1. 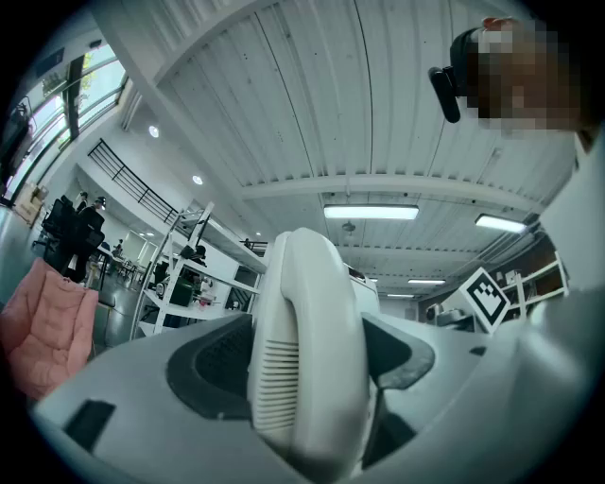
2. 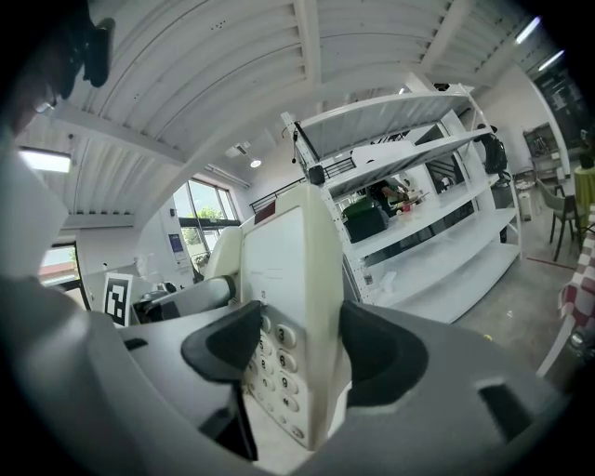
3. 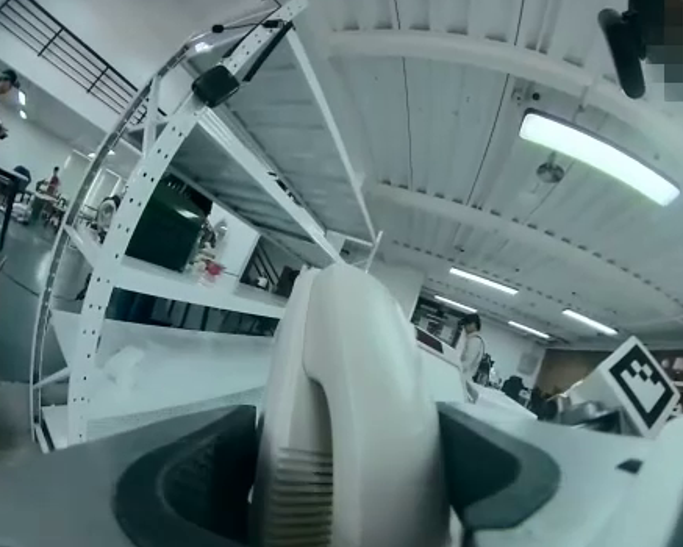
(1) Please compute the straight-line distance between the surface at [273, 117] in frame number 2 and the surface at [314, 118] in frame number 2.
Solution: 103 cm
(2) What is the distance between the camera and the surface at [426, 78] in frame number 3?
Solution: 143 cm
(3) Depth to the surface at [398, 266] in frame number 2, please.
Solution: 102 cm
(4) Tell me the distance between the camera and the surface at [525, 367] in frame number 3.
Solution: 485 cm
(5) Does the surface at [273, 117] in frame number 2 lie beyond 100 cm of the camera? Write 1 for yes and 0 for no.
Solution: 1
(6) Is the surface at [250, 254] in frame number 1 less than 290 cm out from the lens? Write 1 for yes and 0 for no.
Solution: 1
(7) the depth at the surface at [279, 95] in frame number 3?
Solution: 85 cm
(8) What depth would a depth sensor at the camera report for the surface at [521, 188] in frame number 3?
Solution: 195 cm
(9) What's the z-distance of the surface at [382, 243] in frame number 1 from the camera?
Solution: 283 cm
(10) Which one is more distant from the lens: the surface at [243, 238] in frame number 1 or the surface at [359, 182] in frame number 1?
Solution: the surface at [243, 238] in frame number 1
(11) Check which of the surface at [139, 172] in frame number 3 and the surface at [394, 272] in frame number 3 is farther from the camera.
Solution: the surface at [394, 272] in frame number 3
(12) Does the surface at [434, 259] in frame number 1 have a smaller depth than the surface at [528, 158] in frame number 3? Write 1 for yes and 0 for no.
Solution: 0
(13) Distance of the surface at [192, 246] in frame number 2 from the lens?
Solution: 362 cm
